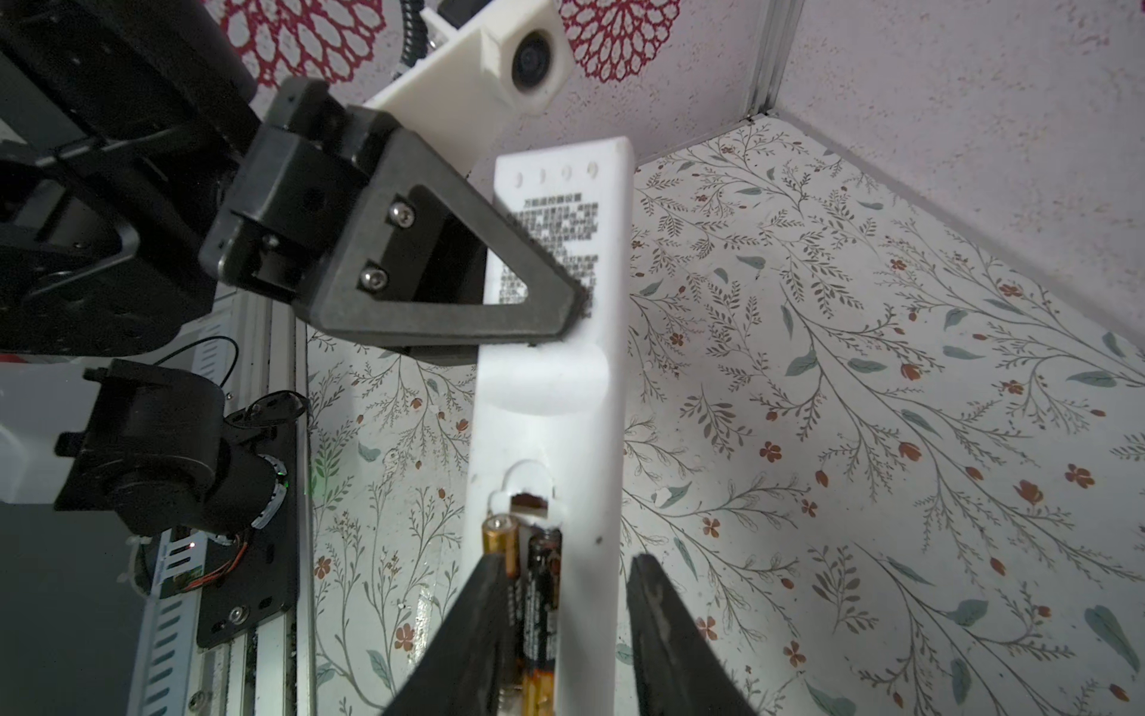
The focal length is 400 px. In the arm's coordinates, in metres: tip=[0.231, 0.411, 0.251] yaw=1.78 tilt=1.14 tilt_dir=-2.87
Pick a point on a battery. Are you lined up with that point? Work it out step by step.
Battery: pixel (542, 565)
Going straight down, the gripper lands at: (572, 589)
Error right in the image ≈ -0.007 m
Error up in the image ≈ 0.006 m
Image right, in the arm's axes = (cos(yaw), sin(yaw)) = (cos(1.78), sin(1.78)) = (-0.208, 0.978)
Image up, in the arm's axes = (-sin(yaw), cos(yaw)) = (-0.978, -0.208)
Move = error right × image right + error up × image up = -0.007 × (-0.208, 0.978) + 0.006 × (-0.978, -0.208) = (-0.004, -0.008) m
New position = tip + move = (0.231, 0.411) + (-0.004, -0.008) = (0.227, 0.403) m
Distance to move = √((-0.004)² + (-0.008)²) = 0.009 m
Lined up (within 0.02 m)? 0.009 < 0.02, so yes
